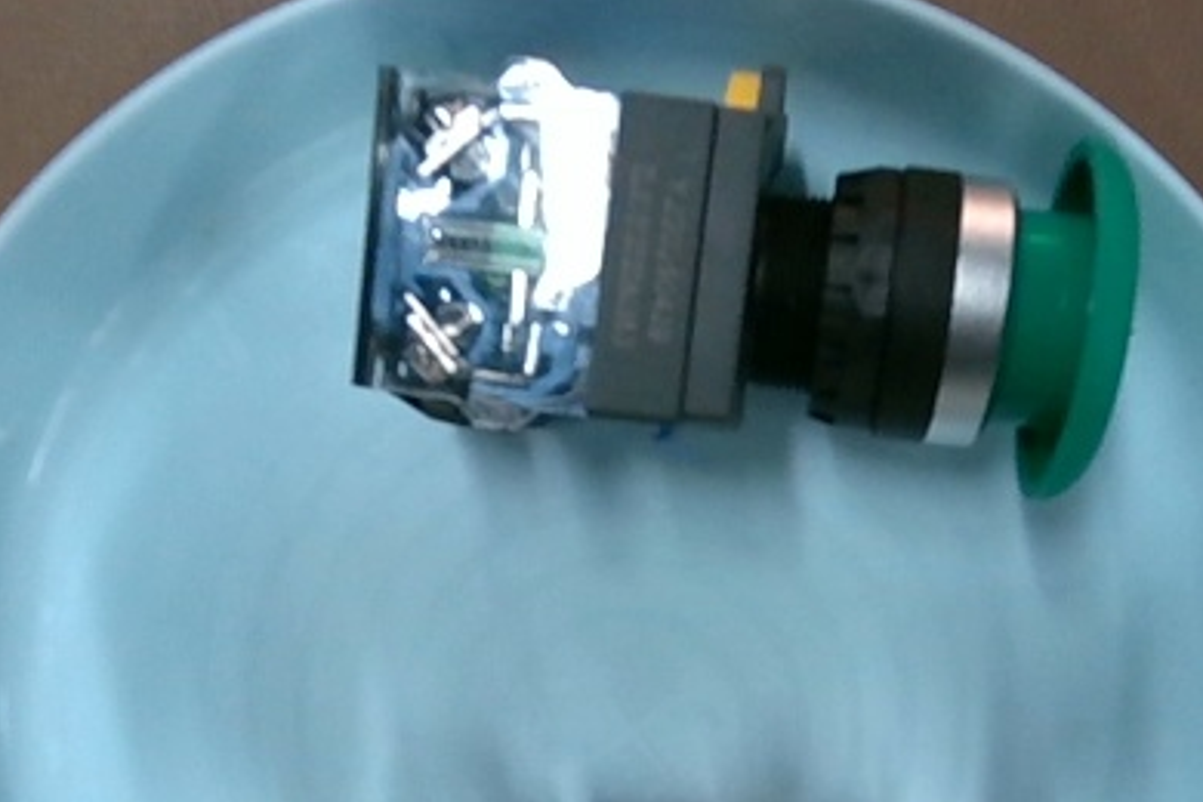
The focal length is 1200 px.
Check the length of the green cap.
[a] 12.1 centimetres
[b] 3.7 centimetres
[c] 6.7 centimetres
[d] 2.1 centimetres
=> b
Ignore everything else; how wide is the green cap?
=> 1.2 centimetres.
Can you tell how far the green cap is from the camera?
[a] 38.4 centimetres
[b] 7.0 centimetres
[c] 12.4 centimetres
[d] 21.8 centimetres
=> c
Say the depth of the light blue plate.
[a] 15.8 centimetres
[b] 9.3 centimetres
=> a
